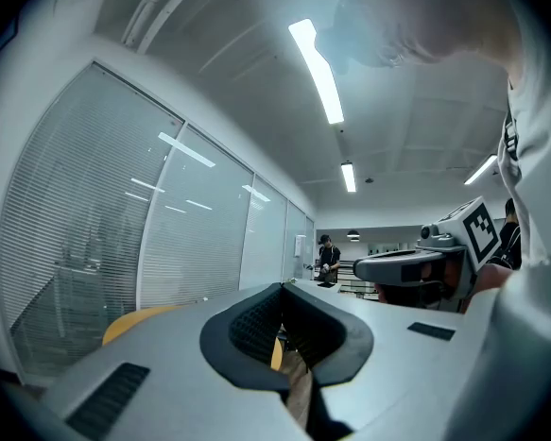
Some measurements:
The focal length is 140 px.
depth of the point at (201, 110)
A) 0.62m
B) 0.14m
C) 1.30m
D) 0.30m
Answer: C
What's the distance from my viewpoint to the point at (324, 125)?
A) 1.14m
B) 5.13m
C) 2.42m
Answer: C
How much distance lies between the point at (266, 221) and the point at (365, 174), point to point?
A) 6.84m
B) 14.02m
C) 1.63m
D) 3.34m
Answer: D
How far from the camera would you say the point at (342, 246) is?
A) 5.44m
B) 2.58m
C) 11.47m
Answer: A
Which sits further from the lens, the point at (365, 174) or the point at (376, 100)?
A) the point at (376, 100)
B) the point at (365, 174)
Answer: B
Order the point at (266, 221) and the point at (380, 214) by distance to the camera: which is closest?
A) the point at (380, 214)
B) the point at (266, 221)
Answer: B
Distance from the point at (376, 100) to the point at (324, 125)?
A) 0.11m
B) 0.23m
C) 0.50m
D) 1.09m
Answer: D
